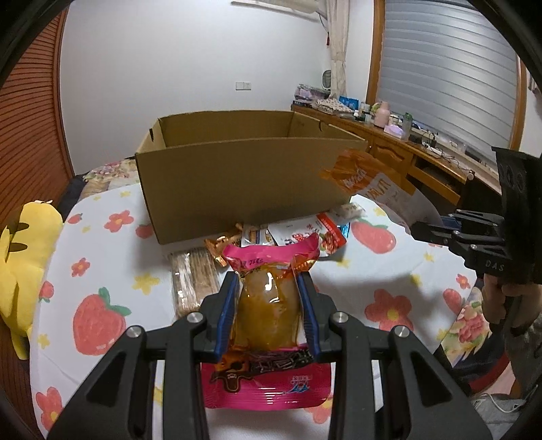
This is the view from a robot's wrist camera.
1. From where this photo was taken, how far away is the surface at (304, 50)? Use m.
1.704 metres
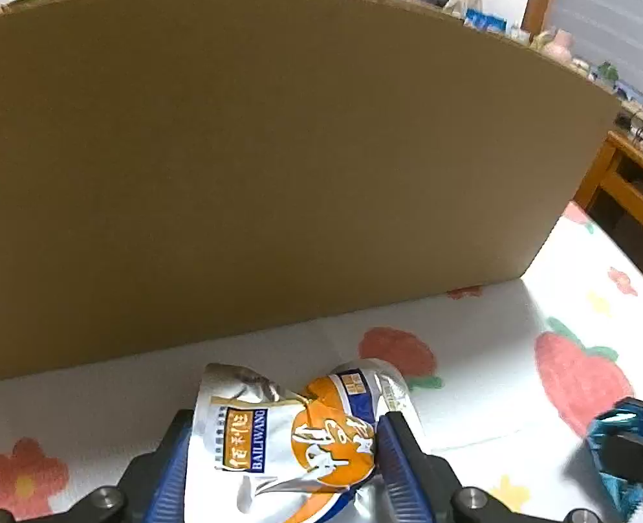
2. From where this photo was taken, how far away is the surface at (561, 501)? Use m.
0.116 metres
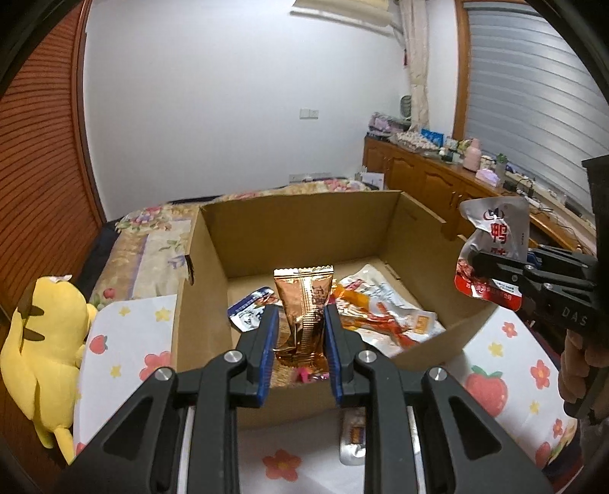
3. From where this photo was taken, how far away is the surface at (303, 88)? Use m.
1.601 metres
